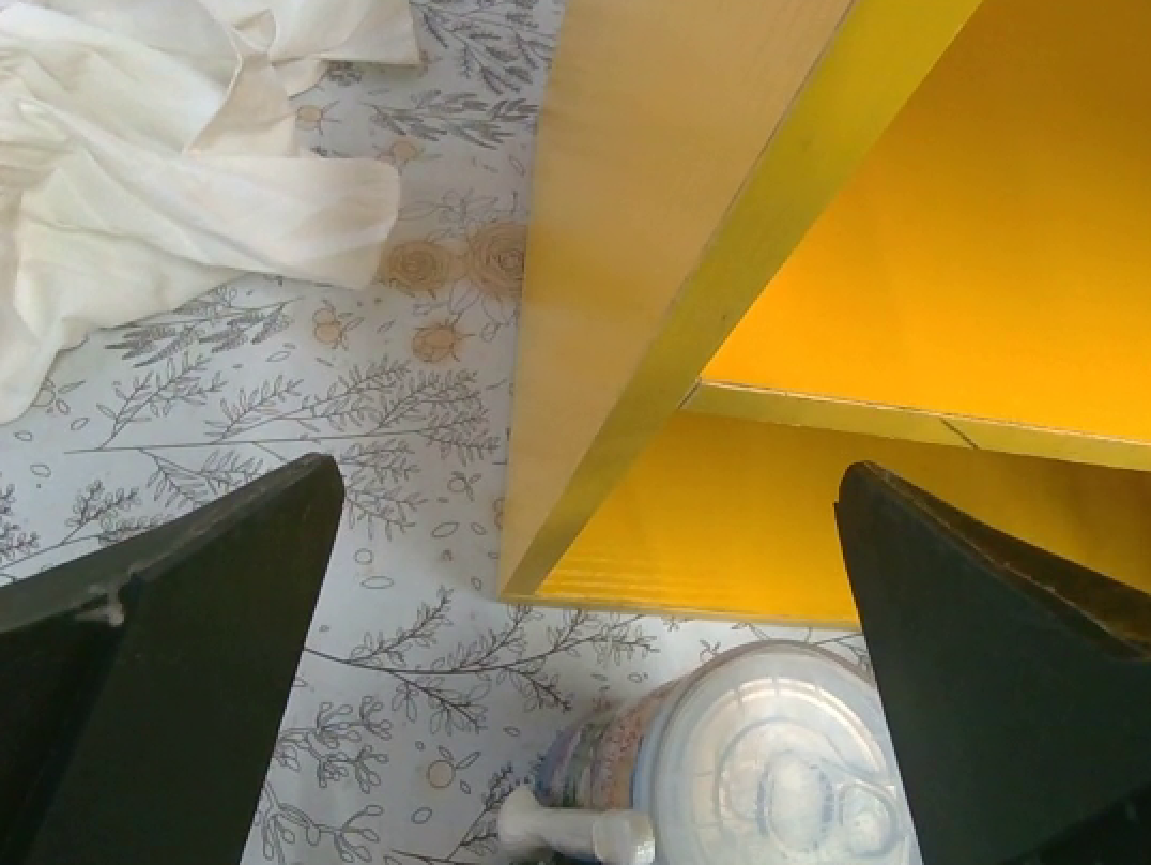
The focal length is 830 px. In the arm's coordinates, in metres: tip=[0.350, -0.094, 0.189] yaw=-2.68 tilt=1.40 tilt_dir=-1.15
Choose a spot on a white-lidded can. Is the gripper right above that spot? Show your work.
White-lidded can: pixel (777, 784)
Where the gripper would land: (464, 668)
Offset right in the picture ~ 0.052 m
Offset up in the picture ~ -0.047 m
Picture right, in the arm's axes = (cos(yaw), sin(yaw)) = (cos(-2.68), sin(-2.68)) = (-0.895, -0.445)
Picture up, in the arm's axes = (-sin(yaw), cos(yaw)) = (0.445, -0.895)
Move = offset right * picture right + offset up * picture up = 0.052 * (-0.895, -0.445) + (-0.047) * (0.445, -0.895) = (-0.067, 0.019) m
Goal = tip + move = (0.350, -0.094) + (-0.067, 0.019) = (0.283, -0.075) m
Distance to move = sqrt((-0.067)**2 + 0.019**2) = 0.070 m
Lined up (within 0.02 m)? 0.070 >= 0.02, so no
